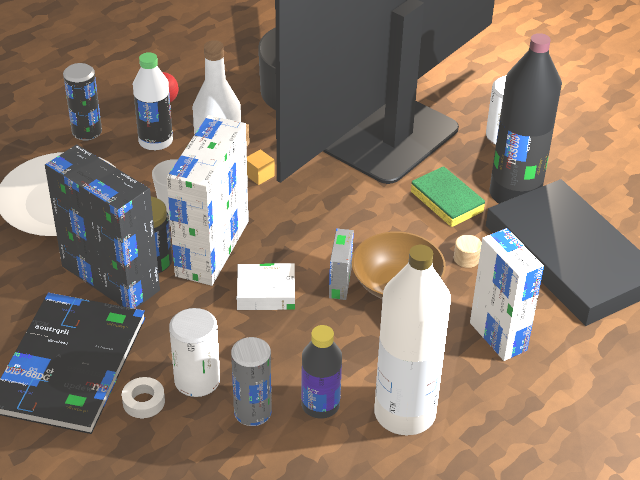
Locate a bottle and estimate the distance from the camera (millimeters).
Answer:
(321,374), 1698 millimeters

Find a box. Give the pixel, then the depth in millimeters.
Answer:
(104, 226), 1813 millimeters

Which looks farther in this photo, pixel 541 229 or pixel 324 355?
pixel 541 229

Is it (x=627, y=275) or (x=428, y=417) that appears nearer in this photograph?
(x=428, y=417)

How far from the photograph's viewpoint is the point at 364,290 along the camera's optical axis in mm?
1949

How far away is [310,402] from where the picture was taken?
174.6 cm

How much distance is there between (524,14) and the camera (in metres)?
2.528

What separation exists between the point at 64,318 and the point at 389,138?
664 mm

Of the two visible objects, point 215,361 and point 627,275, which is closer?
point 215,361

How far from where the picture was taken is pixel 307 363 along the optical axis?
1.699m

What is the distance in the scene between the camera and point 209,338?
171.3cm

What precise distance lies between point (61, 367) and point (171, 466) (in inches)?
9.27

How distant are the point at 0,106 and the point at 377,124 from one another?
2.254 feet

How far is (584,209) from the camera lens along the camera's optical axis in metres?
2.036

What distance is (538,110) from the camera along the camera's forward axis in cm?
195.3

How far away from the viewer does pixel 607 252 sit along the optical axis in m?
1.963

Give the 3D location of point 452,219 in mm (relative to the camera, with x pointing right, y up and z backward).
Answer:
(217, 34, -2048)

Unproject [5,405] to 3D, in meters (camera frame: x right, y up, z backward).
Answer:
(-0.441, -0.232, -1.750)

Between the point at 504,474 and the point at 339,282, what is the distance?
1.301 ft
